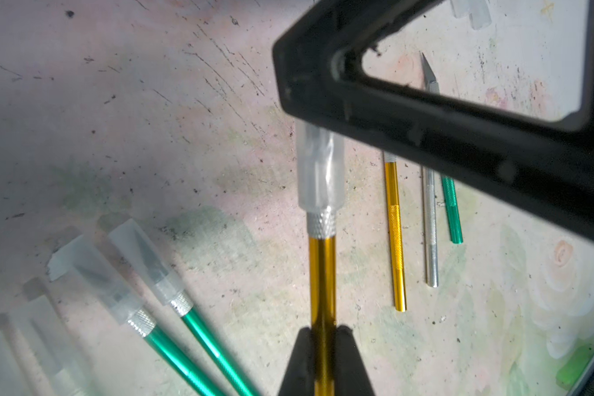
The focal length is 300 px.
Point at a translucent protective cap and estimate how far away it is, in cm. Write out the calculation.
Position in the image: (130, 240)
Edge pixels: (119, 226), (175, 297)
Apparent size = √((175 - 119)² + (297 - 226)²) = 90 px
Physical size ≈ 4.0 cm
Distance from the camera = focal length · physical size / apparent size = 300 · 4.0 / 90 = 13.3 cm
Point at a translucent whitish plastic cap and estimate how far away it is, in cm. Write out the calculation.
Position in the image: (80, 258)
Edge pixels: (59, 249), (128, 320)
Apparent size = √((128 - 59)² + (320 - 249)²) = 99 px
Physical size ≈ 4.1 cm
Distance from the camera = focal length · physical size / apparent size = 300 · 4.1 / 99 = 12.4 cm
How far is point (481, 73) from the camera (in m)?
0.246
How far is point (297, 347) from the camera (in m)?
0.083
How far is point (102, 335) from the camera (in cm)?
13.3
